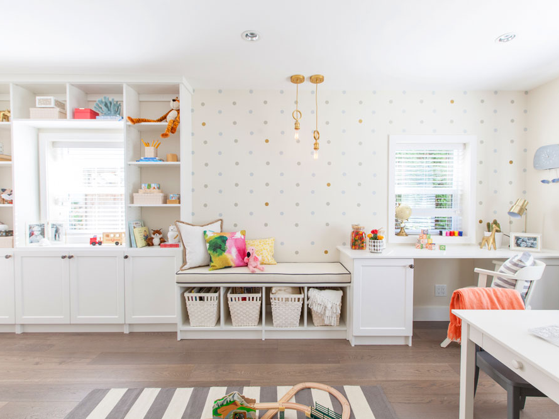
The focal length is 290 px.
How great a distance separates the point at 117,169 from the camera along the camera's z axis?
3177mm

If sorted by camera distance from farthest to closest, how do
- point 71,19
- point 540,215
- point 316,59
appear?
1. point 540,215
2. point 316,59
3. point 71,19

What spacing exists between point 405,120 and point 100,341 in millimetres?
3696

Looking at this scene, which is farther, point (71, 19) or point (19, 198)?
point (19, 198)

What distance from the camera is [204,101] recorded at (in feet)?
10.0

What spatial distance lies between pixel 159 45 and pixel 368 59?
65.5 inches

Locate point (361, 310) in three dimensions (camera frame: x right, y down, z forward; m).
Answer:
(0.73, 0.89, 2.49)

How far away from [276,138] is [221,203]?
0.91m

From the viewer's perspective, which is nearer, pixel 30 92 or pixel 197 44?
pixel 197 44

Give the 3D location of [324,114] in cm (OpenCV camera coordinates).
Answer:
(49, -102, 304)

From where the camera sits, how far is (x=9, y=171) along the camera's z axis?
3080 mm

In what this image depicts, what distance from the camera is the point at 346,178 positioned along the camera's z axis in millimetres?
3065

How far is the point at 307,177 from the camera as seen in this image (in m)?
3.07

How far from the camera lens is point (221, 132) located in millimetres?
3069

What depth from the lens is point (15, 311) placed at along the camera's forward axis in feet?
9.22

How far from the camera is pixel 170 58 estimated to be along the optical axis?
242 cm

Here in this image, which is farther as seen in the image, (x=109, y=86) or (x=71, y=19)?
(x=109, y=86)

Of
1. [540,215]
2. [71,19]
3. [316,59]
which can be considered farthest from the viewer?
[540,215]

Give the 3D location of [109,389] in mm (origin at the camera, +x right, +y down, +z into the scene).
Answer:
(-1142, 1211, 1966)

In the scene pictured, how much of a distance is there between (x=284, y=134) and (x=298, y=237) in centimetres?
111

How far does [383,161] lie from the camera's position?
3052 mm

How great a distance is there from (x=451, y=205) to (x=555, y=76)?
148cm

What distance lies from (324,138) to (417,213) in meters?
1.32
